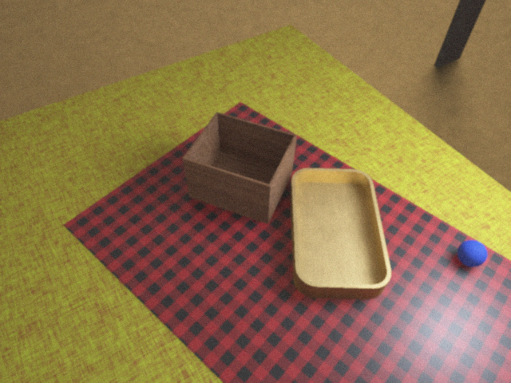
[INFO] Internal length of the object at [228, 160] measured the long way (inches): 5.4
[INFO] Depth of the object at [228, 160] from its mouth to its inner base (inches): 3.6
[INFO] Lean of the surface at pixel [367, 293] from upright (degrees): 0
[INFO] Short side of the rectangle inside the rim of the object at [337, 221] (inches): 4.8
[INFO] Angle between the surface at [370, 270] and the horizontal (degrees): 0
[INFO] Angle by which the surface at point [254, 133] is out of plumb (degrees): 0
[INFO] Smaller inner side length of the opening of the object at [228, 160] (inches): 4.4
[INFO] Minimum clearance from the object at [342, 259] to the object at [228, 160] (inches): 0.4
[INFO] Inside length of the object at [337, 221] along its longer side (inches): 8.1
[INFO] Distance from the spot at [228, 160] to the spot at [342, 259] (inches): 10.6
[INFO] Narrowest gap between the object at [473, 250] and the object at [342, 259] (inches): 4.4
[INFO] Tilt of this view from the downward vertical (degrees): 39
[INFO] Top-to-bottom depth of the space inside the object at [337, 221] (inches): 1.2
